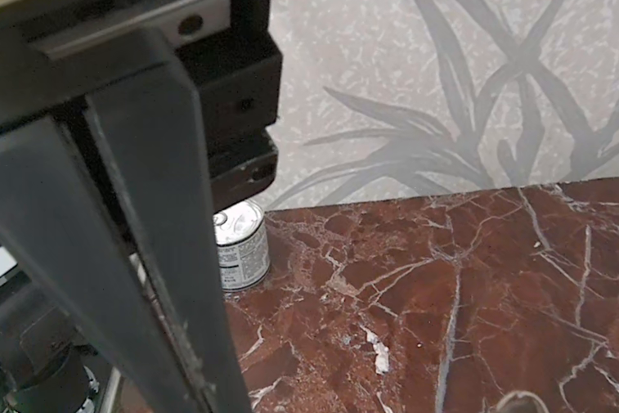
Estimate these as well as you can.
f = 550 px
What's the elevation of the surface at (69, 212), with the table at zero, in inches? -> approximately 13.4 inches
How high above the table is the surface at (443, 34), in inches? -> approximately 6.0 inches
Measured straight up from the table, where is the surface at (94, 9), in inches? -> approximately 14.1 inches
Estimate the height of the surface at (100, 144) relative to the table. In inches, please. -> approximately 13.6 inches
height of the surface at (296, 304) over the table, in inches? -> approximately 0.0 inches
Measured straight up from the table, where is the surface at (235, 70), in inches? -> approximately 13.4 inches
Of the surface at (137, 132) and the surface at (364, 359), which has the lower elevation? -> the surface at (364, 359)
